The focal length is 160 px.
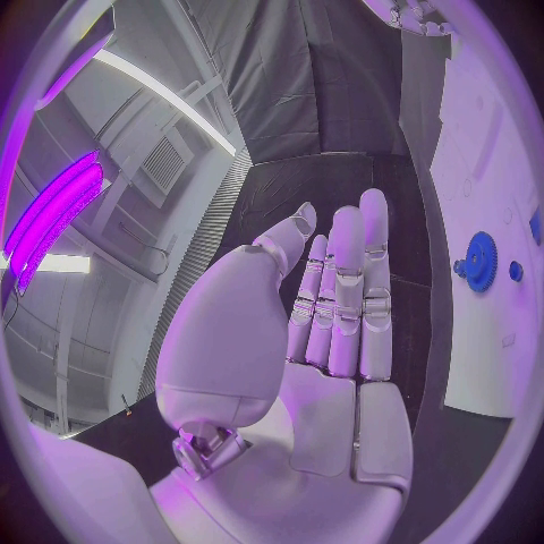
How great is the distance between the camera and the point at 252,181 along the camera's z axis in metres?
1.266

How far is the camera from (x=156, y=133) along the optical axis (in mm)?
1121

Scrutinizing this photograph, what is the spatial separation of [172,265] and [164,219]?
0.642 m

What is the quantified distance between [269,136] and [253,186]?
0.372 metres

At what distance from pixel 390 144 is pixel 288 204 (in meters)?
0.842

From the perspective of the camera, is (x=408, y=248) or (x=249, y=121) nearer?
(x=408, y=248)

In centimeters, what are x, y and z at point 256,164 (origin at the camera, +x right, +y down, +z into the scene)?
(-17.3, -83.4, 134.0)

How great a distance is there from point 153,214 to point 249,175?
146.3cm

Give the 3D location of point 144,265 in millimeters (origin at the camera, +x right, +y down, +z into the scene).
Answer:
(-1548, -68, 1443)

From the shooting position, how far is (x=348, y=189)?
864 mm

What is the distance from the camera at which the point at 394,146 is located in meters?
0.747

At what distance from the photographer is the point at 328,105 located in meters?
0.769

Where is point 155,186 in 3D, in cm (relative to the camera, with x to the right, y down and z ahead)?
(-146.7, -85.5, 145.1)

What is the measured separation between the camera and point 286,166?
1150mm

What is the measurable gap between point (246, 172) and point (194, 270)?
0.896m

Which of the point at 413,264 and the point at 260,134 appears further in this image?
the point at 260,134

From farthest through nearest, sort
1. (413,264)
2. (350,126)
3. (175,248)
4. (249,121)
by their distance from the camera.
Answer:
(175,248)
(249,121)
(350,126)
(413,264)

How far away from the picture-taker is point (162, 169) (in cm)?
143.0

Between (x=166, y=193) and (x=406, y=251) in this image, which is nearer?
(x=406, y=251)

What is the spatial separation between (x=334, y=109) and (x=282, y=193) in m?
0.620

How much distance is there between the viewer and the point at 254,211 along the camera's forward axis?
1119 mm

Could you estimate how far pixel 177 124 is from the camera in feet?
4.635

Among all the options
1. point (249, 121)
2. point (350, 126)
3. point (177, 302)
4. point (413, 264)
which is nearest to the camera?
point (413, 264)
